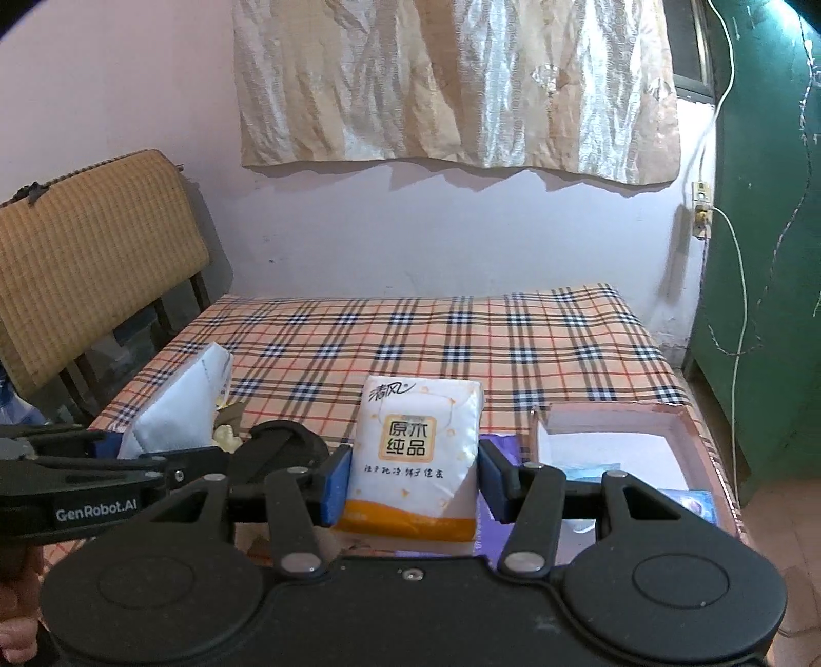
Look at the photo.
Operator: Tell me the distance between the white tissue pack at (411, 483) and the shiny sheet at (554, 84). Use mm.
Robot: 1074
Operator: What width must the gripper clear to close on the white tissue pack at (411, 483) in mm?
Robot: 42
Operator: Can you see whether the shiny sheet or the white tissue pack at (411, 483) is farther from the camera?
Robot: shiny sheet
